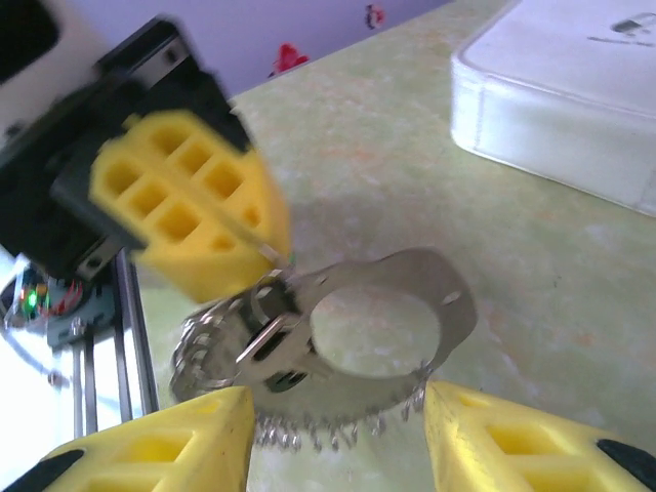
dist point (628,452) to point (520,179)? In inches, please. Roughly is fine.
15 in.
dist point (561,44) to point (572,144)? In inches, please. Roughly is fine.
4 in.
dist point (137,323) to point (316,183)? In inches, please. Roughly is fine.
9 in.
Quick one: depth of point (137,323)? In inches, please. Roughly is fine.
15 in.
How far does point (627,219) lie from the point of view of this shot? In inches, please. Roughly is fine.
14 in.
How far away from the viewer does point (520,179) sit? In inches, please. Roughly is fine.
16 in.
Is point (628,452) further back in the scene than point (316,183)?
Nope.
